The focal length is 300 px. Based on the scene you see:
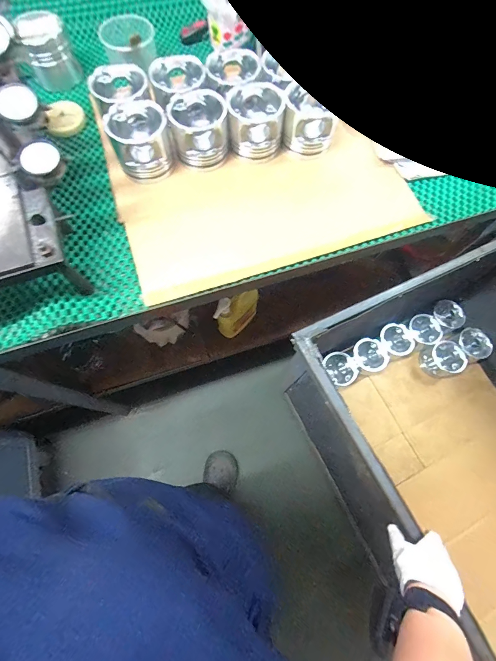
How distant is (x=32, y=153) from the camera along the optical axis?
0.438 meters

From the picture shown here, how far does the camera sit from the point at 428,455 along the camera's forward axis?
42.87 inches

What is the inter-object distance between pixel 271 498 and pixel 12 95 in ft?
4.201

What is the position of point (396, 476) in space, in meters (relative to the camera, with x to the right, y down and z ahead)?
(0.517, 0.508, 1.059)

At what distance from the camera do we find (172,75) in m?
0.665

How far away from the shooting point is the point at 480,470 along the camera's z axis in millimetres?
1085

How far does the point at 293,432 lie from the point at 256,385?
0.807 feet

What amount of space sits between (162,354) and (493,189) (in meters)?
0.969

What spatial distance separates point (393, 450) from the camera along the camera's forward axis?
1084 mm

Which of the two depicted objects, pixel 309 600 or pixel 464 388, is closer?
pixel 309 600

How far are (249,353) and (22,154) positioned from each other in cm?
103.0

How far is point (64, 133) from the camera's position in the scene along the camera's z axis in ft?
2.313

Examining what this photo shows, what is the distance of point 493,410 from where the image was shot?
116.0 centimetres

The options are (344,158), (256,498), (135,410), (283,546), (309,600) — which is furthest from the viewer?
(135,410)

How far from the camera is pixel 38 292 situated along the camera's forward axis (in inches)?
21.42

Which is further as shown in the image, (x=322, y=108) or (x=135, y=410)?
(x=135, y=410)

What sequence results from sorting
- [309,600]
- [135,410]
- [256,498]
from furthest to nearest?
[135,410] > [256,498] > [309,600]

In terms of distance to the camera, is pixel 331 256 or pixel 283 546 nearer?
pixel 331 256

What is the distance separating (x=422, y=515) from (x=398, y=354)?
54.5cm

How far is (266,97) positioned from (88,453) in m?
1.282

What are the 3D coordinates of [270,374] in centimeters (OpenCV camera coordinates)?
(9.7, 18.9, 131.7)

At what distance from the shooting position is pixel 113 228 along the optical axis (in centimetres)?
61.7

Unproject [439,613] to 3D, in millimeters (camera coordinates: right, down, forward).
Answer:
(225, 332, 357)
